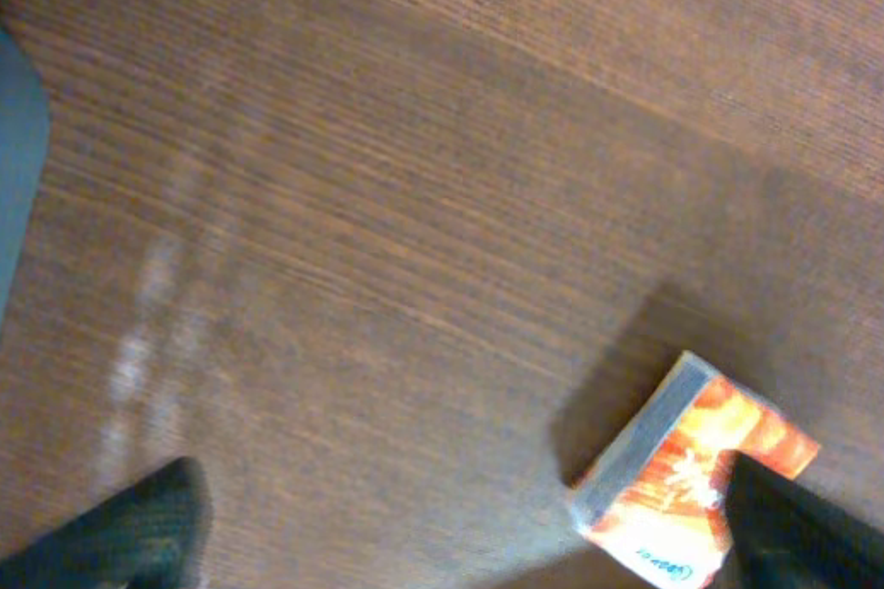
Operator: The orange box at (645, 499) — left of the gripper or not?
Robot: no
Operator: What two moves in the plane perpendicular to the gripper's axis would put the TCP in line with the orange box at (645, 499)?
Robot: 6.3 cm to the right / 7.5 cm down.
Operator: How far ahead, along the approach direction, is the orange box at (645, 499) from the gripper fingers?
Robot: About 6.6 cm.
